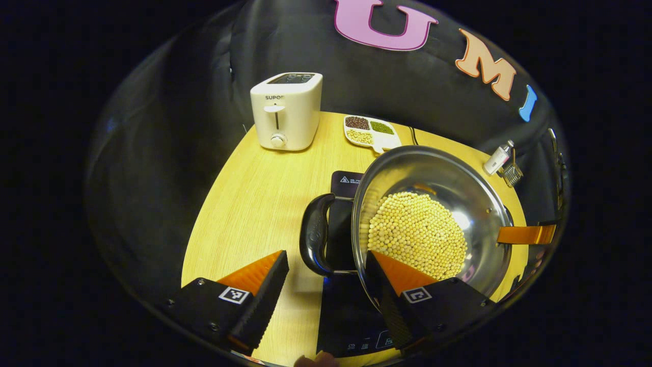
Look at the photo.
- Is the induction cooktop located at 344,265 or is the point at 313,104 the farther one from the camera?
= point at 313,104
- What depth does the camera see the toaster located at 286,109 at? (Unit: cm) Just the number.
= 25.2
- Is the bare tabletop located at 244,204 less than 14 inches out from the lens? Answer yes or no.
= Yes.
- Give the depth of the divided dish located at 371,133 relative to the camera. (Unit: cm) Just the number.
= 40.3
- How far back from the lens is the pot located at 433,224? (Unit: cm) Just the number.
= 20.2
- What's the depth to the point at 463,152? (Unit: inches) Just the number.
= 17.6
